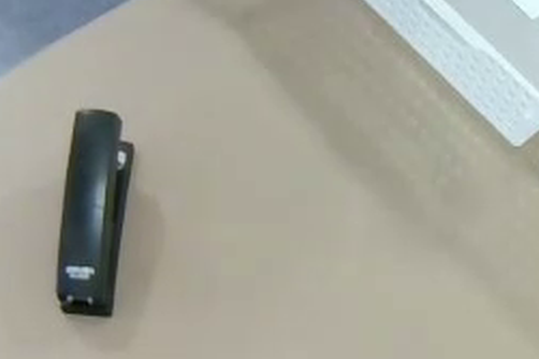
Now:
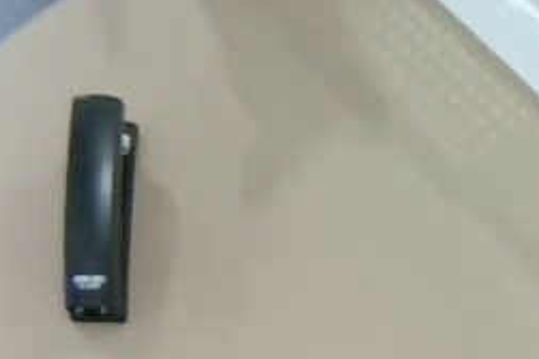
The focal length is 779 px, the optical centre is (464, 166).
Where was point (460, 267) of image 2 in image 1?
[420, 286]
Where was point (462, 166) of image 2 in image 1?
[427, 196]
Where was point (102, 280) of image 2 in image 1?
[91, 272]
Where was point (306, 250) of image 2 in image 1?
[278, 264]
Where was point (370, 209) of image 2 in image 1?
[339, 231]
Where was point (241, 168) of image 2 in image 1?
[224, 189]
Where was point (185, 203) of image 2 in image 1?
[172, 217]
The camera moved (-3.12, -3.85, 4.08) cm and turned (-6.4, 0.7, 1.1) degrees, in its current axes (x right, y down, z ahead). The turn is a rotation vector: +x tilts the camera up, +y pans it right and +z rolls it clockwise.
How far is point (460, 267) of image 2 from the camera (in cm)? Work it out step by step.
Same point in image 1: (420, 286)
Lens distortion: small
With the camera's turn undone = (420, 286) rotated by (6.4, -0.7, -1.1) degrees = (412, 199)
Shift in y = 199 - 267 = -68 px
Pixels from centre = 199 - 166 = 33 px
Depth = (focal length * move down - pixels from centre * move ahead) / shift = (779 * (-3.85) - 33 * 4.08) / (-68) = (-2999.15 - 134.64) / (-68) = -3133.79 / (-68) = 46.1 cm
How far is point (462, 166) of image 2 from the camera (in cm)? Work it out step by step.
Same point in image 1: (427, 196)
Lens distortion: small
With the camera's turn undone = (427, 196) rotated by (6.4, -0.7, -1.1) degrees = (417, 110)
Shift in y = 110 - 166 = -56 px
Pixels from centre = 110 - 166 = -56 px
Depth = (focal length * move down - pixels from centre * move ahead) / shift = (779 * (-3.85) - (-56) * 4.08) / (-56) = (-2999.15 - (-228.48)) / (-56) = -2770.67 / (-56) = 49.5 cm
